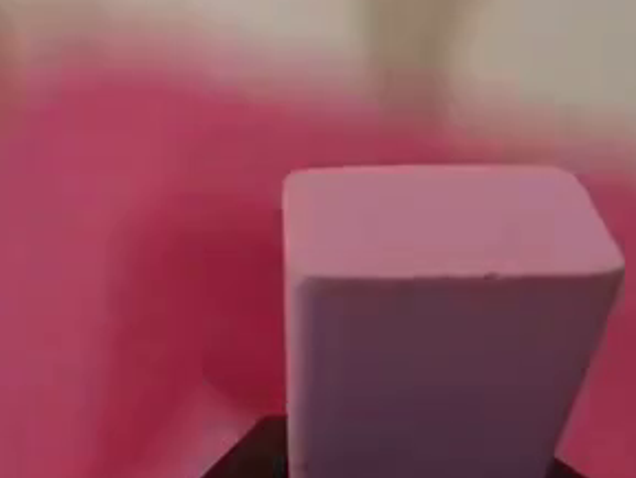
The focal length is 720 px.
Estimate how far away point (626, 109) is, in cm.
16.9
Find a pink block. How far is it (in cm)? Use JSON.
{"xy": [452, 258], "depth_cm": 5.4}
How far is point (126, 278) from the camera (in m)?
0.16
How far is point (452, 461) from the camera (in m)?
0.07
